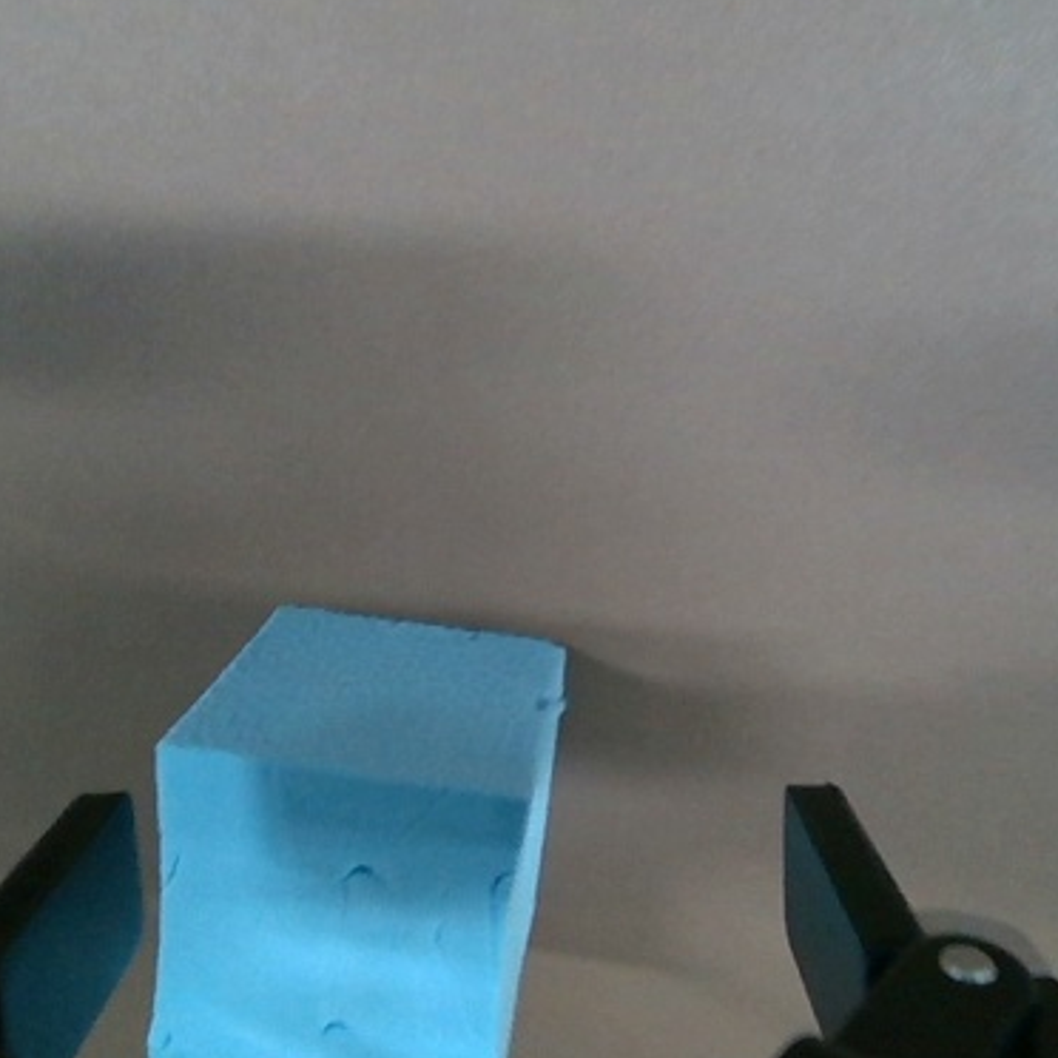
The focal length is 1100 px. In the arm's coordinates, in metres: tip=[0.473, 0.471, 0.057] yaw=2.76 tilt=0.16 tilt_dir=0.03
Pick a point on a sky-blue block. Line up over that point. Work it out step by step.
Sky-blue block: at (359, 866)
Going straight down, the gripper lands at: (463, 814)
Gap right in the picture ~ -0.015 m
Gap up in the picture ~ -0.008 m
Picture right, in the arm's axes = (cos(yaw), sin(yaw)) = (cos(2.76), sin(2.76)) = (-0.928, 0.372)
Picture up, in the arm's axes = (-sin(yaw), cos(yaw)) = (-0.372, -0.928)
Move = gap right * picture right + gap up * picture up = -0.015 * (-0.928, 0.372) + (-0.008) * (-0.372, -0.928) = (0.017, 0.002) m
Goal = tip + move = (0.473, 0.471) + (0.017, 0.002) = (0.490, 0.473) m
Length of the move = sqrt(0.017**2 + 0.002**2) = 0.017 m
Lined up already (within 0.02 m)? 0.017 < 0.02, so yes
